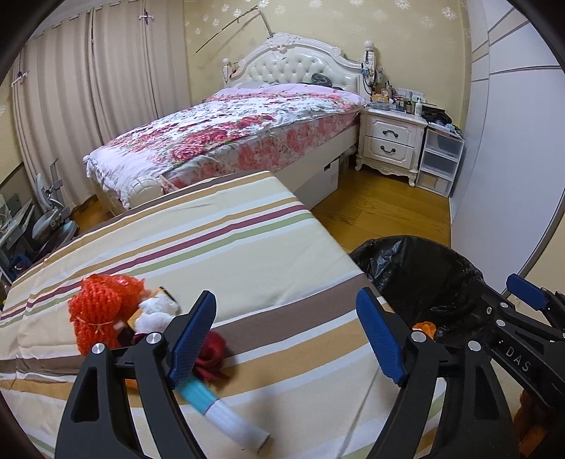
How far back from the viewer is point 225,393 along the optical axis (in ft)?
0.410

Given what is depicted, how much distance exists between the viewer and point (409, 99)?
4.529 feet

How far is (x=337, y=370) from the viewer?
5.28 inches

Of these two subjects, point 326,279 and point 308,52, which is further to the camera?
point 308,52

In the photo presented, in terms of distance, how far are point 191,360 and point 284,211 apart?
0.734 ft

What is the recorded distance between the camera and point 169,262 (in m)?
0.225

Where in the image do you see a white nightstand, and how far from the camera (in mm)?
(392, 141), 1408 mm

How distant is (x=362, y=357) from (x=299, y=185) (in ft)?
3.392

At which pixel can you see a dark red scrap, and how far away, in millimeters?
[212,357], 131 millimeters

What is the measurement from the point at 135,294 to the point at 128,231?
6.25 inches

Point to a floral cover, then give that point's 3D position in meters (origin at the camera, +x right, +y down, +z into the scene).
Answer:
(226, 138), at (-0.193, -0.324, 0.639)

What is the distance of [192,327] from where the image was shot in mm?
80

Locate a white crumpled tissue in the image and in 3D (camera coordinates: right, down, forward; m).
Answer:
(155, 314), at (-0.097, 0.058, 0.134)

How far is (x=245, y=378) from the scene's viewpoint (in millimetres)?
134

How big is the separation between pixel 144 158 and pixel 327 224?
39.51 inches

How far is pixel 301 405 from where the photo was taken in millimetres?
117

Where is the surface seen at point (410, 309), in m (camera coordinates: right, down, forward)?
(0.225, 0.130, 0.326)

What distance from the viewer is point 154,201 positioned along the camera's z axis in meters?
0.339

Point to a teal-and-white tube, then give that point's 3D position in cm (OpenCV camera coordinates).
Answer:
(226, 417), at (-3.8, 11.8, 10.1)

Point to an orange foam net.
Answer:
[101, 313]

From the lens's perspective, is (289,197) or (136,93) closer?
(289,197)

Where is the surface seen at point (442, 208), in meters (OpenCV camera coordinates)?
(1.184, -0.212, 1.305)

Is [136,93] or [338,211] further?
[136,93]
